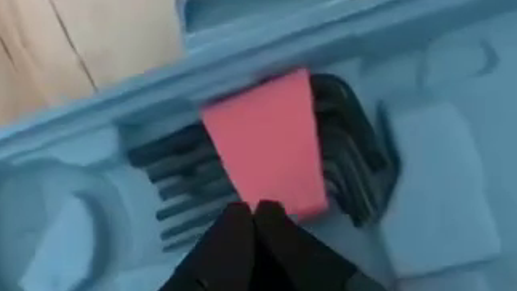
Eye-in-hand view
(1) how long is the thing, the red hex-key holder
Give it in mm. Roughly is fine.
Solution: 30
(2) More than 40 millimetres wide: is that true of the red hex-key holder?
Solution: no
